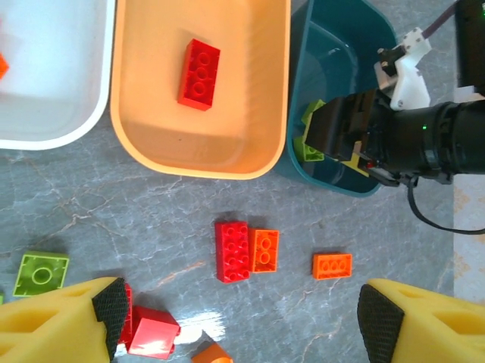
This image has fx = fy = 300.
Would a straight-line move of 70 cm from the gripper's fingertips be enough to reach the orange block located at <329, 266>?
[A] No [B] Yes
B

Seen in this image, does the gripper lie left or right of the orange tub located at <233, 140>?
[A] right [B] left
A

Which way does the orange block located at <329, 266> have to go in the picture to reach the orange tub located at <233, 140>? Up or down?
[A] up [B] down
A

